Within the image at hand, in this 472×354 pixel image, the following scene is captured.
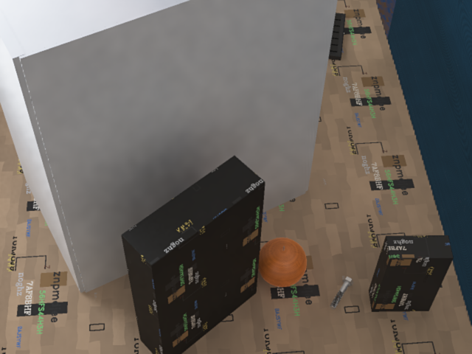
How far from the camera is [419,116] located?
2.20m

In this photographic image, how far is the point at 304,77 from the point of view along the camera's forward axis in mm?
1109

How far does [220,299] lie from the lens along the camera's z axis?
1.15 metres

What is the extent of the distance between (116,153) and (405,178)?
23.13 inches

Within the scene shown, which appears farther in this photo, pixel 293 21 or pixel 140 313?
pixel 140 313

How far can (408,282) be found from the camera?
115.0 cm

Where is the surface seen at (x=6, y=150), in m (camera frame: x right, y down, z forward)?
(-0.416, -0.047, 1.407)

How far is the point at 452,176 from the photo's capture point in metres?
1.95

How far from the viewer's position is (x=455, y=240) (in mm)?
1959

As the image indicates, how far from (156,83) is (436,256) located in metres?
0.46

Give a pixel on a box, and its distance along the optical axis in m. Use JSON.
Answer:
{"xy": [196, 257], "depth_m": 1.000}

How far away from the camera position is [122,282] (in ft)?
4.09

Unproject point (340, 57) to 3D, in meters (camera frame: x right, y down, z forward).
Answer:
(0.209, -0.240, 1.553)

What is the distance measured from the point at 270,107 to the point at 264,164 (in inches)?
5.25

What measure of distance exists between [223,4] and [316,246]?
1.691 ft

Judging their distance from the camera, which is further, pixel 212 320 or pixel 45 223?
pixel 45 223

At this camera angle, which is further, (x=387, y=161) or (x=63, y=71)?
(x=387, y=161)

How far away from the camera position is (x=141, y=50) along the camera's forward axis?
35.71 inches
